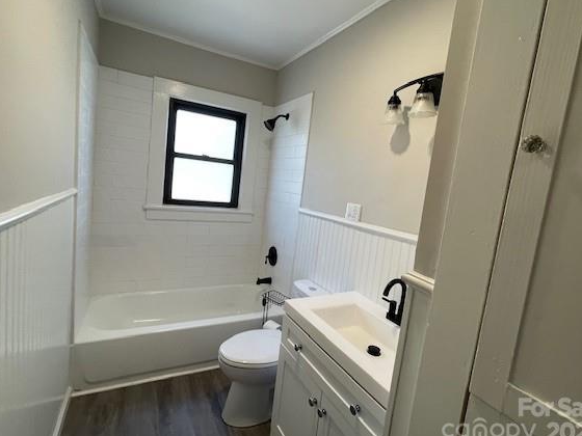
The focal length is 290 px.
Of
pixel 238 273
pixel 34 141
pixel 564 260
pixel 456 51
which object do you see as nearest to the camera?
pixel 564 260

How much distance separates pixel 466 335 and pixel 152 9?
2699 millimetres

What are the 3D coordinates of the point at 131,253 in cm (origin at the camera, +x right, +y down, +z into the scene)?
(-144, 32, 263)

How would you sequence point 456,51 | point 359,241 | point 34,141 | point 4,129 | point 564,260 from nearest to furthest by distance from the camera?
point 564,260 → point 456,51 → point 4,129 → point 34,141 → point 359,241

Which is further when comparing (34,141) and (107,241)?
(107,241)

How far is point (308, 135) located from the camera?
2389mm

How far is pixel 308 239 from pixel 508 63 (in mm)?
1951

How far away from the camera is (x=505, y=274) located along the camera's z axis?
48 cm

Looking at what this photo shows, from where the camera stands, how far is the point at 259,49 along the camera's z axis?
2.54 m

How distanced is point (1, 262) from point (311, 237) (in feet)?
5.95

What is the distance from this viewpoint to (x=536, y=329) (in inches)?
17.6

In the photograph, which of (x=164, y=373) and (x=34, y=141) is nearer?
(x=34, y=141)

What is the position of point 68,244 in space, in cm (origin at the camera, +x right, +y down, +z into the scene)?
(-123, 14, 161)

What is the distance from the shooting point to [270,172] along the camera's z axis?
3037 mm

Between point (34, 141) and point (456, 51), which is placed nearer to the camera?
point (456, 51)

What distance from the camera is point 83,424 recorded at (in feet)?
5.53

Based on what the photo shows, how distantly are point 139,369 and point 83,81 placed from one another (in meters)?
1.89

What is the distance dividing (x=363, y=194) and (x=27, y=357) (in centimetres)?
173

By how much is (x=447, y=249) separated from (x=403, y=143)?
1.13m

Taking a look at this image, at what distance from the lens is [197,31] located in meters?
2.34

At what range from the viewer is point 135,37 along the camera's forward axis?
2362 mm

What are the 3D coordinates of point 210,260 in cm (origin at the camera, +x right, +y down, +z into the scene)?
(-82, 42, 296)

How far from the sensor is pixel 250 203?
304 cm
